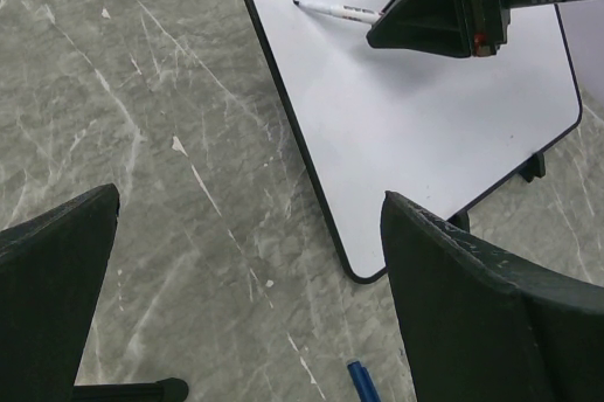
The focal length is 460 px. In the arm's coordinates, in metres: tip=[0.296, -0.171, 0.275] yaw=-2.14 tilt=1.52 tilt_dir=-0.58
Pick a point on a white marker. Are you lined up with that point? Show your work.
White marker: at (347, 13)
Going straight down, the gripper lands at: (180, 361)
Offset right in the image ≈ 0.087 m
Offset up in the image ≈ 0.223 m
Image right, in the arm's axes = (cos(yaw), sin(yaw)) = (cos(-2.14), sin(-2.14)) = (-0.539, -0.842)
Image up, in the arm's axes = (-sin(yaw), cos(yaw)) = (0.842, -0.539)
Move = offset right * image right + offset up * image up = 0.087 * (-0.539, -0.842) + 0.223 * (0.842, -0.539) = (0.141, -0.193) m
Goal = tip + move = (0.296, -0.171) + (0.141, -0.193) = (0.437, -0.364) m
Distance to move = sqrt(0.141^2 + (-0.193)^2) = 0.239 m
Lined up (within 0.02 m)? 0.239 >= 0.02, so no
